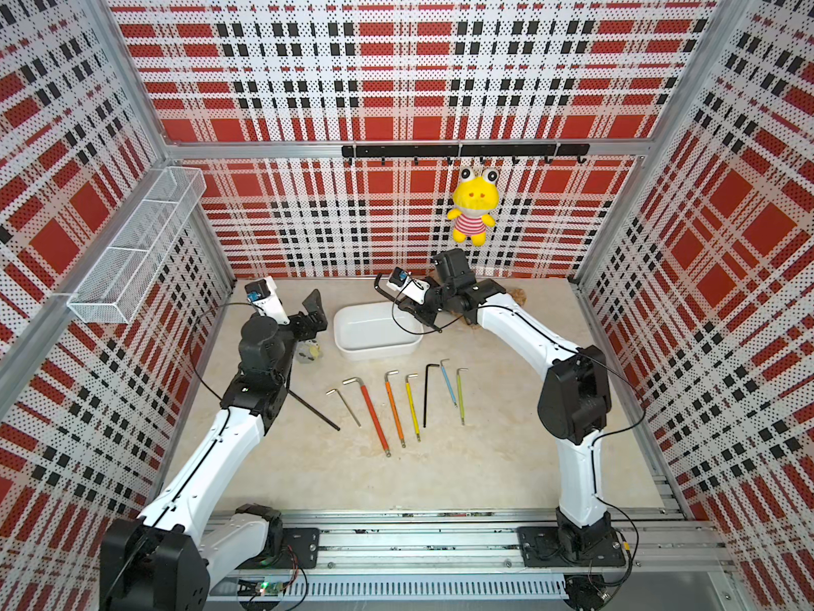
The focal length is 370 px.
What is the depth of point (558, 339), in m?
0.580
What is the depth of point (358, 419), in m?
0.933
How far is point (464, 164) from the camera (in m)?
0.977
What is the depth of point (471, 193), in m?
0.929
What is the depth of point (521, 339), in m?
0.602
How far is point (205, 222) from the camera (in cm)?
109.4
